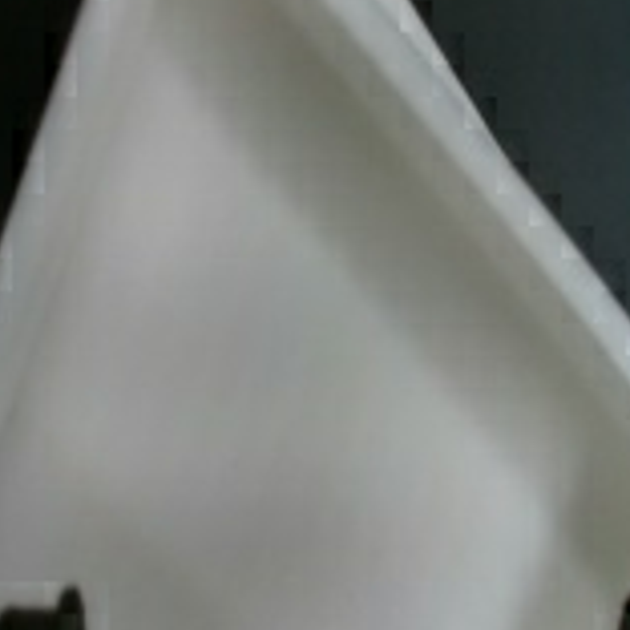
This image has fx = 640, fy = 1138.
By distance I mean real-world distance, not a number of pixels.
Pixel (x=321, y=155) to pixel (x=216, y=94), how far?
around 0.02 m
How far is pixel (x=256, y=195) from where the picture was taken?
around 0.13 m
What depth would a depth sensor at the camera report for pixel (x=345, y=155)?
around 0.13 m
